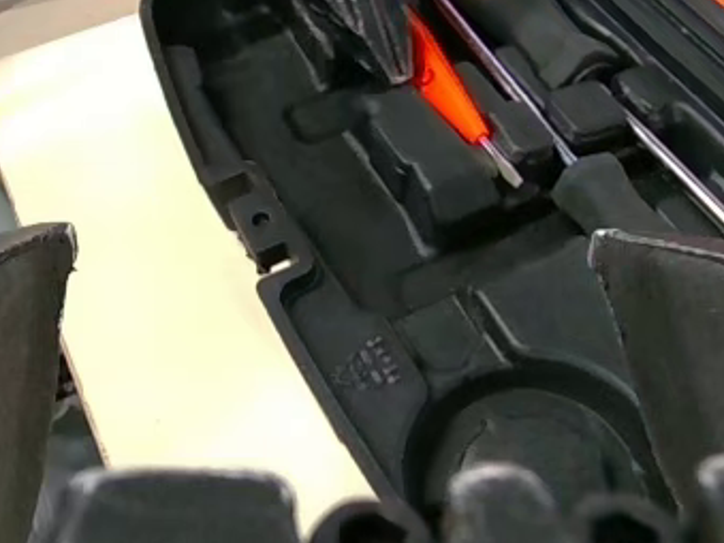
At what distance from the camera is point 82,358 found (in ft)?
0.749

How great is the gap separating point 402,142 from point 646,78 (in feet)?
0.243

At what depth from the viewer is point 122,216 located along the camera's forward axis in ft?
0.831

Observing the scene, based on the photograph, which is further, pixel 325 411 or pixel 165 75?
pixel 165 75

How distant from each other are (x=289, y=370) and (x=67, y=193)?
0.316ft

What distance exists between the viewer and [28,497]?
0.258 feet

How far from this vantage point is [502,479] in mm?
53

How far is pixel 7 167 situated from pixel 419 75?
0.136 metres

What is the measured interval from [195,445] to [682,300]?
0.153 metres

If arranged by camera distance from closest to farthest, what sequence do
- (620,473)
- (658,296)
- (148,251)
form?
(658,296), (620,473), (148,251)

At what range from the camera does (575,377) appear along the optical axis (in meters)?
0.206

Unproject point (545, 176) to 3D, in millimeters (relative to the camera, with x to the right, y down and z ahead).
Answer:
(51, -27, 244)

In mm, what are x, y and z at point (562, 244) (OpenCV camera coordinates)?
(52, -7, 229)

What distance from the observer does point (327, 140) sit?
0.848 ft

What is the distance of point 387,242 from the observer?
23.6 cm

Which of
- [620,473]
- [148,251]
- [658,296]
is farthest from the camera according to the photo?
[148,251]

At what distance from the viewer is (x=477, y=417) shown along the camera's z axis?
204mm

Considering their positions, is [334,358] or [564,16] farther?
[564,16]

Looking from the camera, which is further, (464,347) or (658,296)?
(464,347)

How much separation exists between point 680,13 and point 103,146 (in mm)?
183

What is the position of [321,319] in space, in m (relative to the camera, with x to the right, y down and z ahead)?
(-0.010, 0.012, 0.215)

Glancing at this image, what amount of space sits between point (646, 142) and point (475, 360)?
8.5cm

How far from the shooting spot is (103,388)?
22.4 centimetres
